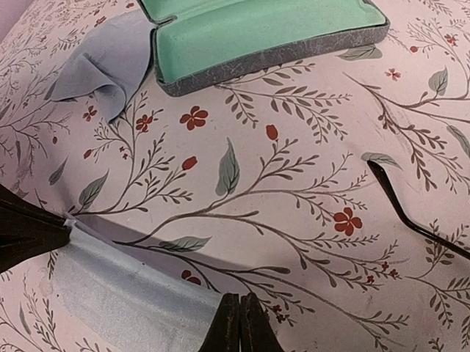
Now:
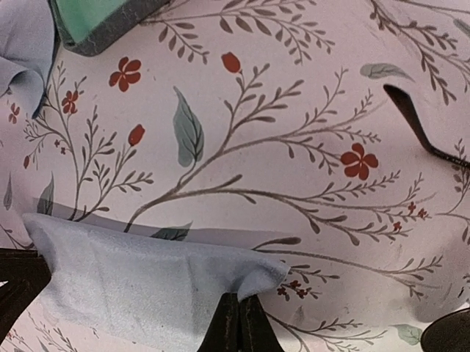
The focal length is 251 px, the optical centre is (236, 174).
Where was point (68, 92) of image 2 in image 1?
[145, 115]
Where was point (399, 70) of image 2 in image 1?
[392, 160]
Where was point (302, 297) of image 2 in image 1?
[280, 322]
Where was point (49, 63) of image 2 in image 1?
[135, 88]
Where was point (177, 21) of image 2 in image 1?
[241, 93]
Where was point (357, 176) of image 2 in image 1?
[343, 231]
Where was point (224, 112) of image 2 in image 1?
[258, 165]
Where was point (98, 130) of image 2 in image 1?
[160, 150]
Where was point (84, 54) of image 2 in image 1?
[168, 93]
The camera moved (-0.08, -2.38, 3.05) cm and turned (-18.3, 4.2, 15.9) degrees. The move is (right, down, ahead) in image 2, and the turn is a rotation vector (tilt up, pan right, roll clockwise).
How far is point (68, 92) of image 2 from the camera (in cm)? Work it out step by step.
Same point in image 1: (145, 115)
Lens distortion: too large to triangulate
Depth by eye: about 10.4 cm
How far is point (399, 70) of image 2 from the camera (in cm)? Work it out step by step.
Same point in image 1: (392, 160)
Lens distortion: too large to triangulate
Depth by eye: about 8.1 cm
